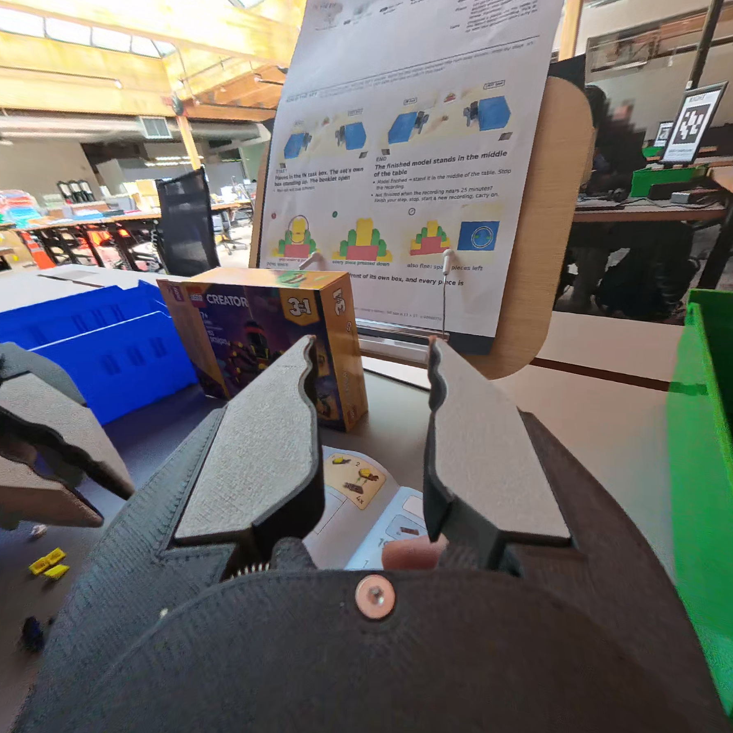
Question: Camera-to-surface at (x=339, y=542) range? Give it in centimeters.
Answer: Approx. 20.9 centimetres

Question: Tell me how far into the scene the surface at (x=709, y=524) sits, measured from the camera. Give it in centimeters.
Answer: Approx. 13.5 centimetres

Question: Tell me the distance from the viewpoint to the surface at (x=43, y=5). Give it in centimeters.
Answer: Approx. 369.5 centimetres

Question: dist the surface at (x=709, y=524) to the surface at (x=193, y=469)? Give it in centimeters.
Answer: Approx. 19.8 centimetres

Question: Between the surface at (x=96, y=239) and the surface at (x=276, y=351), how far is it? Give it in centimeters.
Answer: Approx. 587.1 centimetres

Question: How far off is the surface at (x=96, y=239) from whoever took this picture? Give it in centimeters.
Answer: Approx. 459.7 centimetres

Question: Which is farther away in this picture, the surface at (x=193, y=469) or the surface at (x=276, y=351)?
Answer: The surface at (x=276, y=351)

